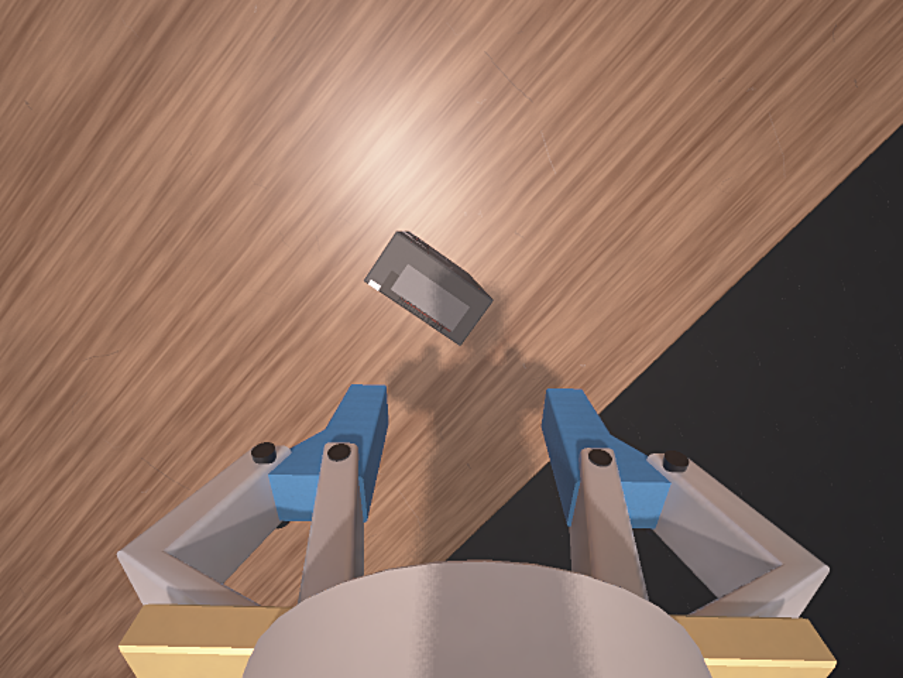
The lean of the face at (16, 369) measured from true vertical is 90 deg.
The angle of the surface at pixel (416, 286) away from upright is 90 deg.
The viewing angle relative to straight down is 14 deg.
